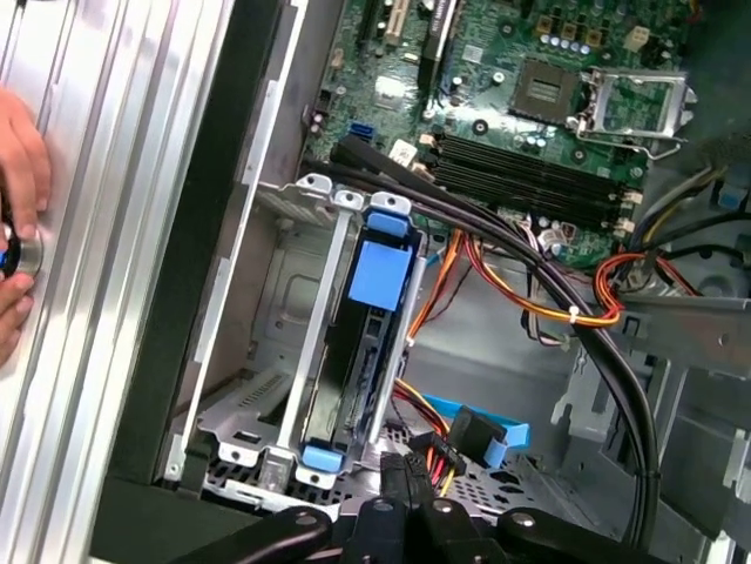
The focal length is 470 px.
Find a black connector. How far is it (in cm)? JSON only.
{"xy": [473, 431], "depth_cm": 14.8}
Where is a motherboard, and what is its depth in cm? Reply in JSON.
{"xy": [467, 88], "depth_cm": 33.6}
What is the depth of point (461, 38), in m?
0.34
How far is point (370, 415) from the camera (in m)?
0.21
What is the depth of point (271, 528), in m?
0.10
